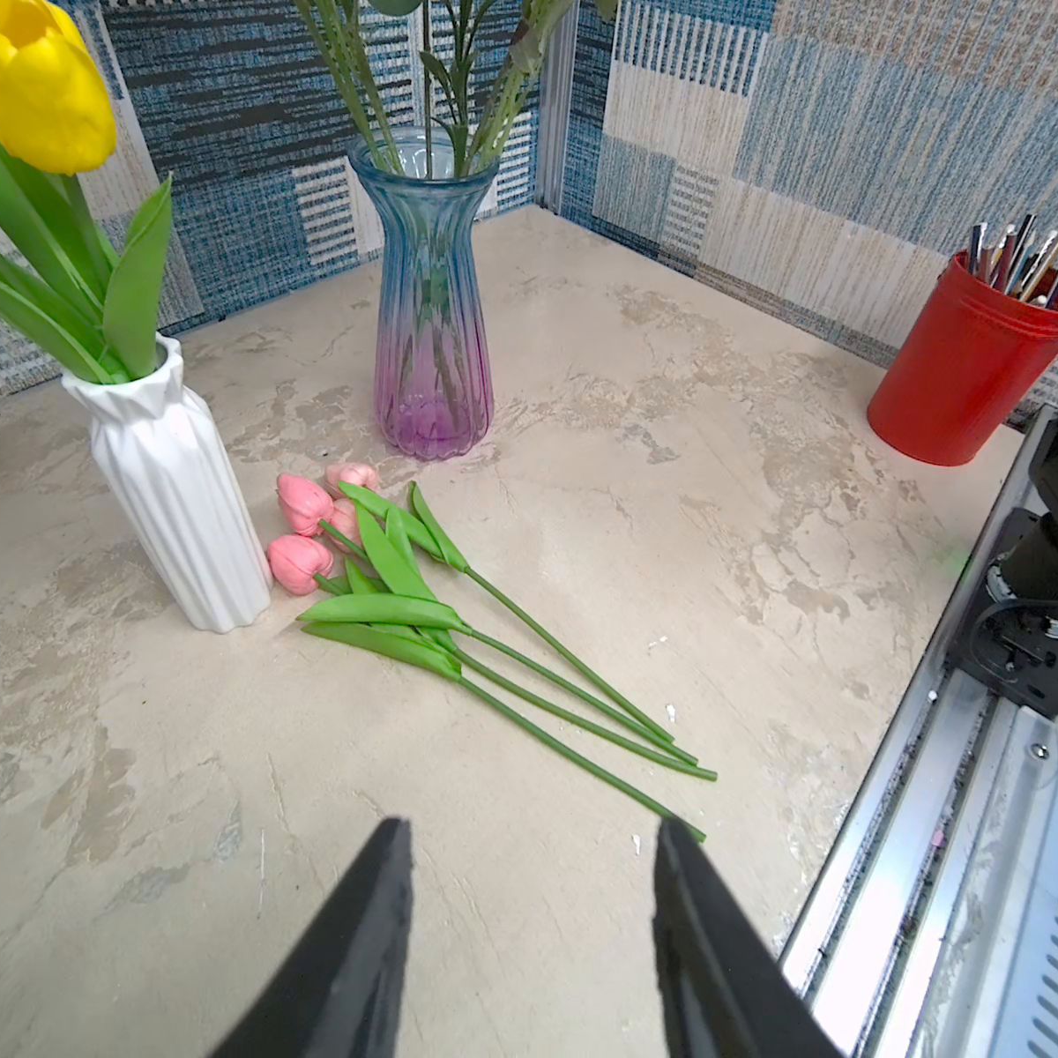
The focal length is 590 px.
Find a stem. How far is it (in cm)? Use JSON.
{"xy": [468, 685], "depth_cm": 37.8}
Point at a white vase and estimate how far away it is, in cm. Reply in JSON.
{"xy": [156, 446], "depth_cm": 29.2}
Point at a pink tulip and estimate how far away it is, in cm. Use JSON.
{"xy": [297, 556], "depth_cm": 40.3}
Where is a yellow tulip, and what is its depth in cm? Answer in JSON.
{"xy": [39, 82], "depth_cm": 16.3}
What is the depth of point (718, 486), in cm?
53.4
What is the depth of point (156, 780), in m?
0.334
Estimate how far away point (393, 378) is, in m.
0.483
